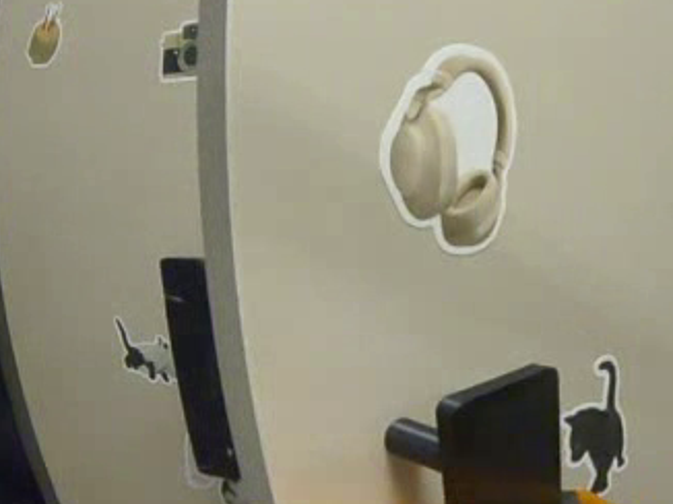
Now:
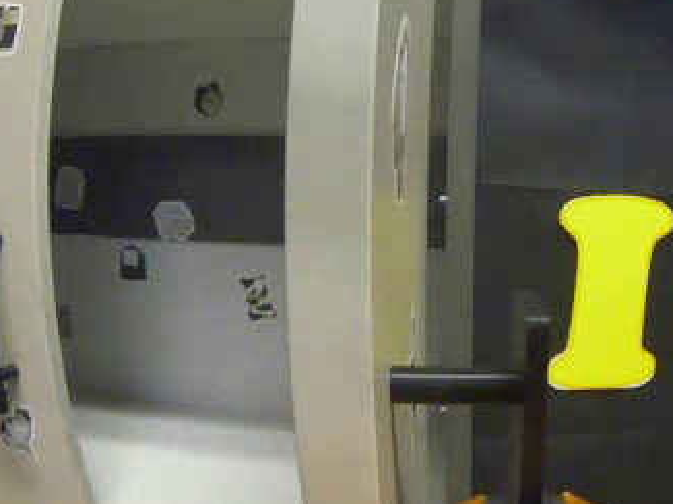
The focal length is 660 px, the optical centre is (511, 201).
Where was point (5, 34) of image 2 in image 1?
[193, 55]
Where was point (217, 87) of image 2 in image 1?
hidden
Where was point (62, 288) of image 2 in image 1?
hidden
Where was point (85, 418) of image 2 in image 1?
hidden
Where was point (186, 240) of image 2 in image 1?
hidden
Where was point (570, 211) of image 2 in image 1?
out of view
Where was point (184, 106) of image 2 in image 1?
hidden
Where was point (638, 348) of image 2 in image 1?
out of view
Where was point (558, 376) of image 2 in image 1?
out of view
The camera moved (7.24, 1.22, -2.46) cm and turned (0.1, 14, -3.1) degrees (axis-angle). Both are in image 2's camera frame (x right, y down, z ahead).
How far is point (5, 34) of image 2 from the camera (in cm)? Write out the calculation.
Same point in image 1: (193, 55)
Lens distortion: too large to triangulate
Estimated depth ≈ 29.7 cm
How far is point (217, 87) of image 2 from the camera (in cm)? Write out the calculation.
Same point in image 1: hidden, so can't triangulate
Estimated depth ≈ 58.9 cm
